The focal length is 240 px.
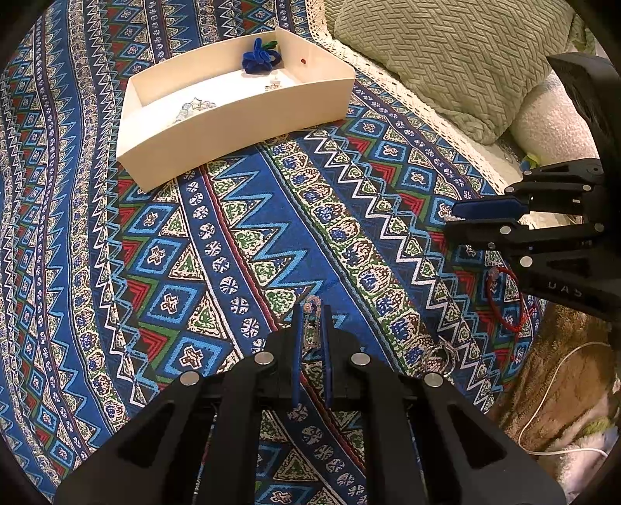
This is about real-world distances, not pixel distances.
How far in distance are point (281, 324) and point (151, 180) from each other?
0.489 ft

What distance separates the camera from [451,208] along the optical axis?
0.17 metres

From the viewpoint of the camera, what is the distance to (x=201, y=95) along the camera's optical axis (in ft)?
0.71

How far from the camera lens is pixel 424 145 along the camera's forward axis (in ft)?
0.66

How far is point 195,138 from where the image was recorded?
146 mm

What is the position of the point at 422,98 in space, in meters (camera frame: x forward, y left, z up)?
(0.242, -0.150, 0.206)

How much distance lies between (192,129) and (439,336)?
0.723 feet

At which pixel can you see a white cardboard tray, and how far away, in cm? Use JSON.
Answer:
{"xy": [248, 116], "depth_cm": 15.6}

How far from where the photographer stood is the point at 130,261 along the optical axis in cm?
14.0

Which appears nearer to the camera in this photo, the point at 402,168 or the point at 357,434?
the point at 357,434

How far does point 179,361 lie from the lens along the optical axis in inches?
4.67

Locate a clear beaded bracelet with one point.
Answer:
[310,324]

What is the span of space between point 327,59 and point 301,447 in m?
0.31

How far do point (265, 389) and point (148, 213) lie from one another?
6.35 inches

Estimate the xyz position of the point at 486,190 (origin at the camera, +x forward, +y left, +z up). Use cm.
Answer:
(18.7, -17.9, 6.4)

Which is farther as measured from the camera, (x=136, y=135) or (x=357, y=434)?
(x=136, y=135)

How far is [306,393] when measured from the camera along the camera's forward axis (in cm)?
11.9

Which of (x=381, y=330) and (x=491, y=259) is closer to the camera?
(x=381, y=330)

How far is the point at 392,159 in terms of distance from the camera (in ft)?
0.62
